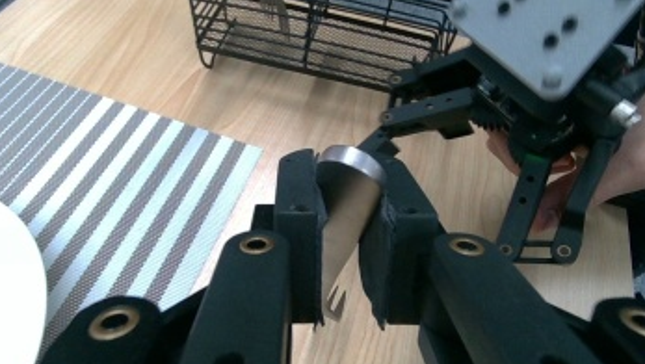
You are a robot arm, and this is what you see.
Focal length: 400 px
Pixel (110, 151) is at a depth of 31.7 cm.
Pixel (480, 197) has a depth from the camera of 32.5 cm.
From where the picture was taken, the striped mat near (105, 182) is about 30.1 cm away.
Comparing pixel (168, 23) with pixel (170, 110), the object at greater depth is pixel (168, 23).
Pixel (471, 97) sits 20.7 cm from the camera.
